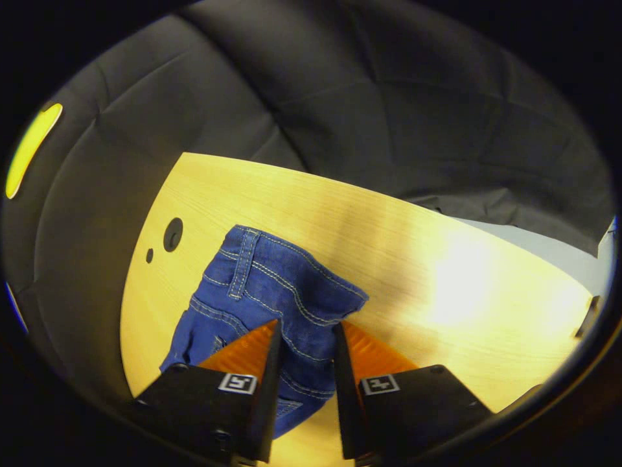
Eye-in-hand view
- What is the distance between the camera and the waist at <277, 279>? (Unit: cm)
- About 14.8 cm
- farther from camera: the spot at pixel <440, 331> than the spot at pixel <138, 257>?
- No
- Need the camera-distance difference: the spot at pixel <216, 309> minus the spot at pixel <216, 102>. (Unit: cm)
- About -14.7 cm
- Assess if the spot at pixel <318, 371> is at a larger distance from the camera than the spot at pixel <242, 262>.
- No
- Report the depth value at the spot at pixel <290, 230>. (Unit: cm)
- About 17.2 cm
